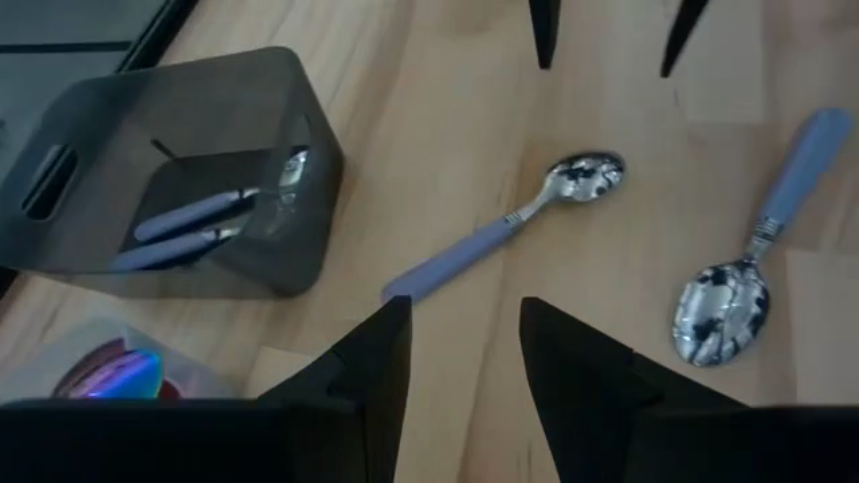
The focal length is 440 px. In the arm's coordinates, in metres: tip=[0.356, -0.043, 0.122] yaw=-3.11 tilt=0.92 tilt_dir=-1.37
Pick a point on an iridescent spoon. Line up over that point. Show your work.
Iridescent spoon: pixel (722, 309)
Spot straight below the gripper: (510, 415)
Offset right in the picture ≈ 0.106 m
Offset up in the picture ≈ 0.042 m
Picture right, in the arm's axes = (cos(yaw), sin(yaw)) = (cos(-3.11), sin(-3.11)) = (-1.000, -0.032)
Picture up, in the arm's axes = (-sin(yaw), cos(yaw)) = (0.032, -1.000)
Move = offset right * picture right + offset up * picture up = 0.106 * (-1.000, -0.032) + 0.042 * (0.032, -1.000) = (-0.105, -0.045) m
New position = tip + move = (0.356, -0.043) + (-0.105, -0.045) = (0.251, -0.088) m
Length of the move = sqrt((-0.105)^2 + (-0.045)^2) = 0.114 m
Lined up already (within 0.02 m)? 0.114 >= 0.02, so no
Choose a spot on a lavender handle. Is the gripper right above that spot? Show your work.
Lavender handle: pixel (819, 142)
Spot straight below the gripper: (510, 415)
Offset right in the picture ≈ 0.179 m
Offset up in the picture ≈ 0.128 m
Picture right, in the arm's axes = (cos(yaw), sin(yaw)) = (cos(-3.11), sin(-3.11)) = (-1.000, -0.032)
Picture up, in the arm's axes = (-sin(yaw), cos(yaw)) = (0.032, -1.000)
Move = offset right * picture right + offset up * picture up = 0.179 * (-1.000, -0.032) + 0.128 * (0.032, -1.000) = (-0.175, -0.134) m
New position = tip + move = (0.356, -0.043) + (-0.175, -0.134) = (0.181, -0.177) m
Length of the move = sqrt((-0.175)^2 + (-0.134)^2) = 0.220 m
Lined up (within 0.02 m)? 0.220 >= 0.02, so no
